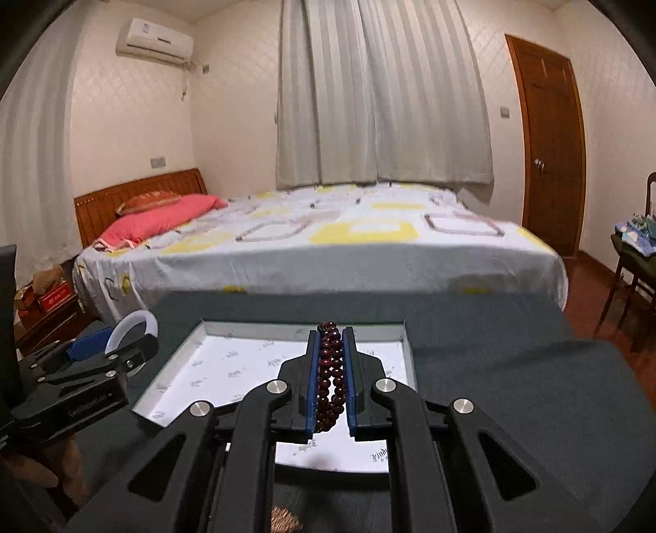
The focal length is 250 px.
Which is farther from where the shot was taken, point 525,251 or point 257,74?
point 257,74

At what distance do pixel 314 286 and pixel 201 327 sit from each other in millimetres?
260

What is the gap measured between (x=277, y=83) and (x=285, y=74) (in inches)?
6.08

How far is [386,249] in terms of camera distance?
0.508m

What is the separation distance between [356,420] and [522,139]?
2313mm

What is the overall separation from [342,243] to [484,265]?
314mm

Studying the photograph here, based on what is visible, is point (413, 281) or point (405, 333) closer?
point (405, 333)

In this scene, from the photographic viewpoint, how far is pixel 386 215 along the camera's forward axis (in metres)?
0.782

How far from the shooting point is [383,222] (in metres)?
0.693

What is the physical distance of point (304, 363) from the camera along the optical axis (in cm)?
9.3

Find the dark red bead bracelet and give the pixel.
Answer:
[330,377]

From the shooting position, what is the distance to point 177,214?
1248mm

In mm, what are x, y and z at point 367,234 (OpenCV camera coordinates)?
(85, -98, 583)

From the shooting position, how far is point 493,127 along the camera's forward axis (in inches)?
54.52

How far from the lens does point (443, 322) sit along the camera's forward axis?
37.2cm

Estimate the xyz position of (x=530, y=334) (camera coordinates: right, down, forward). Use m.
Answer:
(0.307, 0.090, 0.290)

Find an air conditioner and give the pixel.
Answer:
(155, 43)

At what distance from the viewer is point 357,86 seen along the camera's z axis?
56.26 inches

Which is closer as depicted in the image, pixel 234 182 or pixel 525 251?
pixel 525 251
